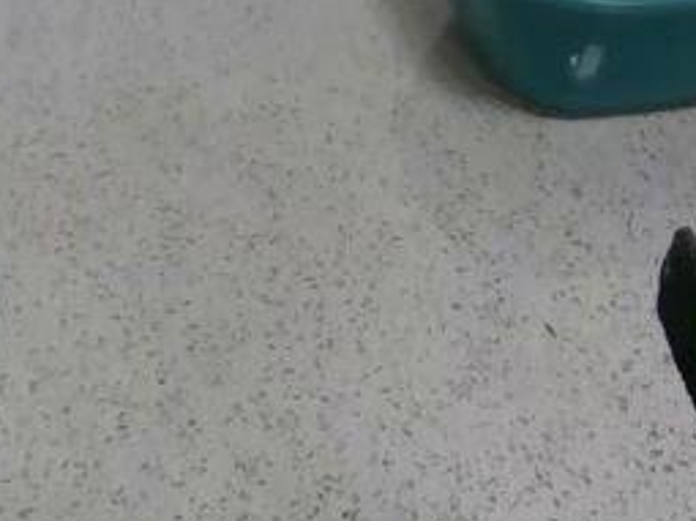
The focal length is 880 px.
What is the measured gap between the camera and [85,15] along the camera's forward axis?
20.57 inches

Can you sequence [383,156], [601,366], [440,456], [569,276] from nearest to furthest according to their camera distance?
[440,456]
[601,366]
[569,276]
[383,156]

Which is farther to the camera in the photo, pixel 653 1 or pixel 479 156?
pixel 479 156

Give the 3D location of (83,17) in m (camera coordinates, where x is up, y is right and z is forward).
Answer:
(0.145, -0.159, 0.520)

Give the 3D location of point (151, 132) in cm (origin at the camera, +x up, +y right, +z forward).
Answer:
(6.4, -9.9, 43.9)

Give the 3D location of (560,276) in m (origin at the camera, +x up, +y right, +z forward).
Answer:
(-0.007, 0.088, 0.379)

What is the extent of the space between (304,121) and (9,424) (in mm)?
219

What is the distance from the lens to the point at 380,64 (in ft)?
1.62

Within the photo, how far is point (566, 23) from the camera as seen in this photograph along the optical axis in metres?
0.41

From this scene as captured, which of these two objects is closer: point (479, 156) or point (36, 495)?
point (36, 495)

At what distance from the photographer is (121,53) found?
49.3 centimetres

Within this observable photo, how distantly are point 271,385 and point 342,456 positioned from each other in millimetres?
40

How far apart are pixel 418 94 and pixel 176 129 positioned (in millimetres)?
129

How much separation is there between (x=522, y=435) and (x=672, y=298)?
206 mm

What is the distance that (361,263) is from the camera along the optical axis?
0.38m

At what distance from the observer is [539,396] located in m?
0.33

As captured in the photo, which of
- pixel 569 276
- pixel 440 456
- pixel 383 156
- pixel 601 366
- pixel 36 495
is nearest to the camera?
pixel 36 495

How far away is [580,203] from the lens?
0.41 meters

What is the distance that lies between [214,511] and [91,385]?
0.07 meters

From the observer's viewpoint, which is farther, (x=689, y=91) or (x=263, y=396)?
(x=689, y=91)

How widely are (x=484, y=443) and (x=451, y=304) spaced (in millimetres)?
68

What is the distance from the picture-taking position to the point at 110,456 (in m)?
0.30

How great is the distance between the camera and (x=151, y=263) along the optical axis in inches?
14.66
